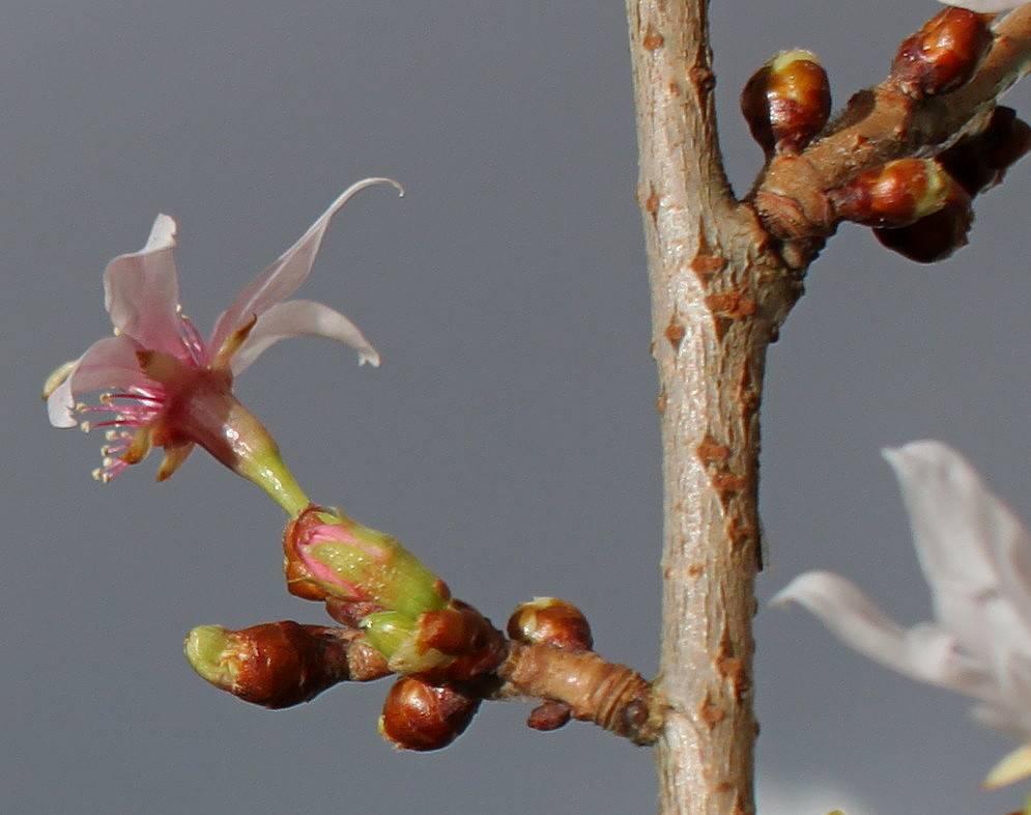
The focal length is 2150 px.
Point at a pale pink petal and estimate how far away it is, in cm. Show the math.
Location: (887, 634)
Endpoints: (790, 584), (995, 694)
Size in the image = √((995 − 790)² + (694 − 584)²) = 233 px
Real size ≈ 1.1 cm
Distance = focal length × real size / size in the image = 2150 × 1.1 / 233 = 10.2 cm
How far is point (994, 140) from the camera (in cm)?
13.9
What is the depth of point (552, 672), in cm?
12.3
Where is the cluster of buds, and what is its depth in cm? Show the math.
Location: (397, 622)
Endpoints: (304, 510), (471, 718)
Size in the image = √((471 − 304)² + (718 − 510)²) = 267 px
Real size ≈ 1.5 cm
Distance = focal length × real size / size in the image = 2150 × 1.5 / 267 = 12.1 cm
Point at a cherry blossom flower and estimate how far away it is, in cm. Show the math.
Location: (187, 362)
Endpoints: (53, 424), (401, 191)
Size in the image = √((401 − 53)² + (424 − 191)²) = 419 px
Real size ≈ 2.7 cm
Distance = focal length × real size / size in the image = 2150 × 2.7 / 419 = 13.9 cm
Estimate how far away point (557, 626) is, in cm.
12.7
